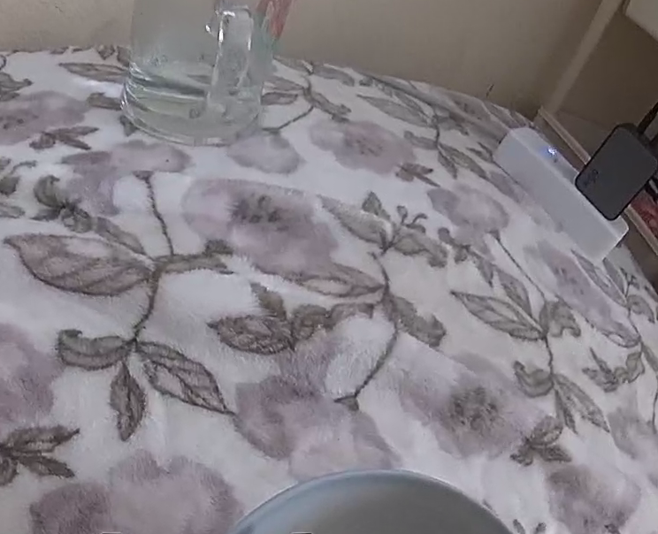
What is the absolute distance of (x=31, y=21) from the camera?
34.9 cm

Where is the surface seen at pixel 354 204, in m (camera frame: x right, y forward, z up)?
(0.015, 0.304, 0.035)

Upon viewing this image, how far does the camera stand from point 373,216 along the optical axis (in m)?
0.290

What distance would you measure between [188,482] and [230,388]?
4.1cm

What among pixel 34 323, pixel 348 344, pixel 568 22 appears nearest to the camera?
pixel 34 323

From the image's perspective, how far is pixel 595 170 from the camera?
0.371 metres

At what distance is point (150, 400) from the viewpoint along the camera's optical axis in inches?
7.21

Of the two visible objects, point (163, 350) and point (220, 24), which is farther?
point (220, 24)

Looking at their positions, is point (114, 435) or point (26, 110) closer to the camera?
point (114, 435)

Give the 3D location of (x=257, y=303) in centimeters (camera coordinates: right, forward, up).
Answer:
(-2.8, 21.6, -1.5)

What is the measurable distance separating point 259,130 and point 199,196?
0.087 m

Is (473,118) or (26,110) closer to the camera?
(26,110)

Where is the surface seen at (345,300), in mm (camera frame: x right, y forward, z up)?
(7, 250, -15)

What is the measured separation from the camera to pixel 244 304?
21.3 cm

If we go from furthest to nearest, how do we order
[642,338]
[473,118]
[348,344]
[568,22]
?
[568,22] > [473,118] > [642,338] > [348,344]

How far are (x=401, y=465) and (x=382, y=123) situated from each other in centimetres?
26.3

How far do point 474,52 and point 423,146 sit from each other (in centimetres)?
20.7

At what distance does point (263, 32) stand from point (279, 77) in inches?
5.00

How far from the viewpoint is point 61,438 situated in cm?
16.0

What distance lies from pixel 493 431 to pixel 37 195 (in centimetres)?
23.4

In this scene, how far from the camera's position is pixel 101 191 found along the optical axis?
0.795ft

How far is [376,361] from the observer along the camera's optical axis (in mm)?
223

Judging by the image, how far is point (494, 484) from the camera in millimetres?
211
